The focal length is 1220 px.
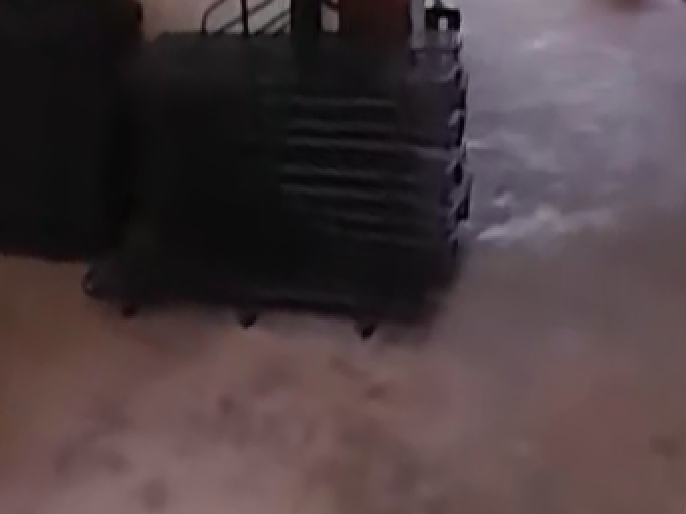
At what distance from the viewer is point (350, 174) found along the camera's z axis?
7.213 ft

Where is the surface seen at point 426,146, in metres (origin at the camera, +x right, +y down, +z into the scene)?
(0.148, -0.197, 2.188)

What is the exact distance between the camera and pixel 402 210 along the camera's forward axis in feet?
7.712

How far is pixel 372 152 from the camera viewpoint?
84.48 inches

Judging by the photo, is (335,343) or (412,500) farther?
(335,343)

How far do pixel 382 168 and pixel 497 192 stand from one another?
27.41 inches

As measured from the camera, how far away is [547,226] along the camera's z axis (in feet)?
8.432

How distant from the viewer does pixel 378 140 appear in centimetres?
212.1

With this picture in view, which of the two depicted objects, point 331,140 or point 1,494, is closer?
point 1,494

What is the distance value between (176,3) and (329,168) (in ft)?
1.878

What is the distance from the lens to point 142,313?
88.65 inches

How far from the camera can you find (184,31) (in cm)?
251.7

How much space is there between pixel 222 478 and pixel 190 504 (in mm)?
70

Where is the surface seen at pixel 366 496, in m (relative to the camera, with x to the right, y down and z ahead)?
(0.034, 0.351, 1.779)

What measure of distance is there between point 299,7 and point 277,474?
115.3 centimetres

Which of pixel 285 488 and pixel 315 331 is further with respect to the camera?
pixel 315 331

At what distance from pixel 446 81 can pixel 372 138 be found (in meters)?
0.194

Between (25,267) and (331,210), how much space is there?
0.640m

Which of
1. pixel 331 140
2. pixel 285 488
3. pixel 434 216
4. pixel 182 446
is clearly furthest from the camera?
pixel 434 216

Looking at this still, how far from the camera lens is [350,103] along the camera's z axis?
2.122m

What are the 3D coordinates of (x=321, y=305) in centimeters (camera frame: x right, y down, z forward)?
(-4.1, 9.4, 237.2)

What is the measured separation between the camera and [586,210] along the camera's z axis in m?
2.548

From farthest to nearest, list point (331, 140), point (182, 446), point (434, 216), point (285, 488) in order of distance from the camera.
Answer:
1. point (434, 216)
2. point (331, 140)
3. point (182, 446)
4. point (285, 488)
